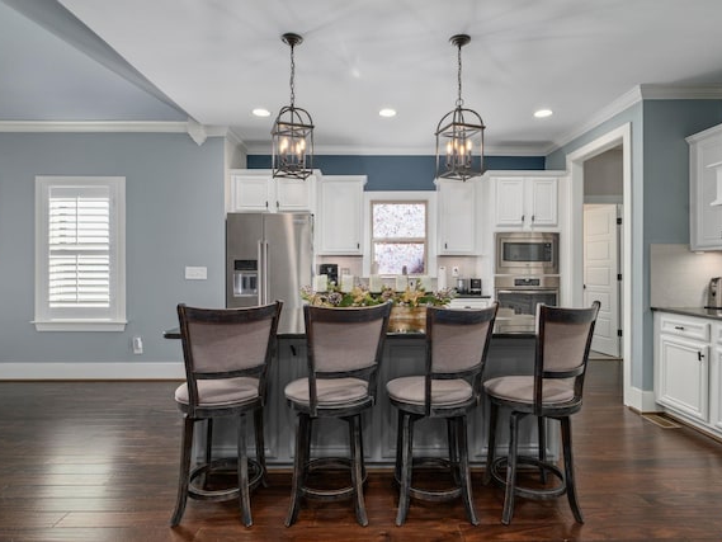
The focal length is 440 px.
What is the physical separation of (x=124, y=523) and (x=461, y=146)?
2641mm

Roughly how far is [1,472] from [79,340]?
2.47 metres

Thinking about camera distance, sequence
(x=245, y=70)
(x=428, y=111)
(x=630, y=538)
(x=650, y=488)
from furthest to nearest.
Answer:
(x=428, y=111), (x=245, y=70), (x=650, y=488), (x=630, y=538)

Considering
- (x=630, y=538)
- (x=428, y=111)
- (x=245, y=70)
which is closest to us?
(x=630, y=538)

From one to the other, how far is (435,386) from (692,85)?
11.3ft

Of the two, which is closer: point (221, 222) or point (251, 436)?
point (251, 436)

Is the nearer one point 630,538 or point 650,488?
point 630,538

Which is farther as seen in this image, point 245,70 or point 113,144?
point 113,144

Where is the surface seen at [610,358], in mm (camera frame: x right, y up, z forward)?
(3306, -1158, 5809)

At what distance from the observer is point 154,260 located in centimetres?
493

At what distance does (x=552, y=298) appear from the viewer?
5.07m

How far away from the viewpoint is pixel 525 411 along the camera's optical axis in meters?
2.15

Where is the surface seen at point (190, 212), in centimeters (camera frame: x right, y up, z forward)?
(-188, 64, 494)

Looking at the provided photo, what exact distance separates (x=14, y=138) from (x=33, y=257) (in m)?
1.30

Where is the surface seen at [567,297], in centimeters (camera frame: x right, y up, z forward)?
(234, -30, 497)

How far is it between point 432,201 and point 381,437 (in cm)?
339

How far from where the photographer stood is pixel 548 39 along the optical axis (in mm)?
2907

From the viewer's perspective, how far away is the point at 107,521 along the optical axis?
7.11 feet

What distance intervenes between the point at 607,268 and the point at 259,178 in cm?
462

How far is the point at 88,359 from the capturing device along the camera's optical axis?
4925 mm

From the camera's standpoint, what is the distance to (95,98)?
14.5 feet

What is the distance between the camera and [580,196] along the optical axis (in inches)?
196

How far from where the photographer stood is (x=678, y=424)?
3437 millimetres
